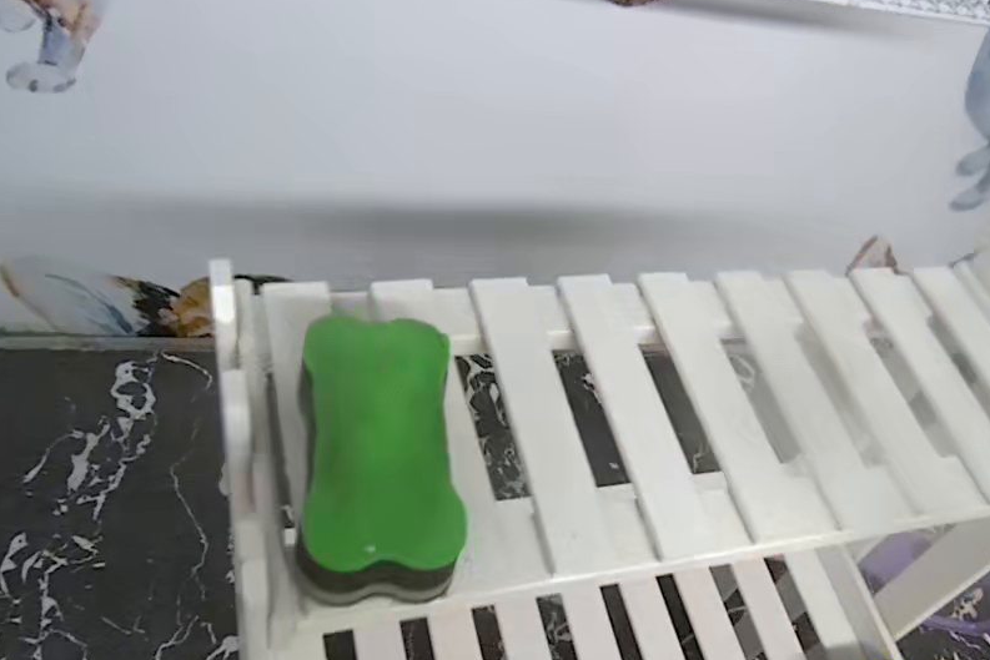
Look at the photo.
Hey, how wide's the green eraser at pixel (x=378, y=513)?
roughly 0.032 m
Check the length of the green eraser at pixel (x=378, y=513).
roughly 0.068 m
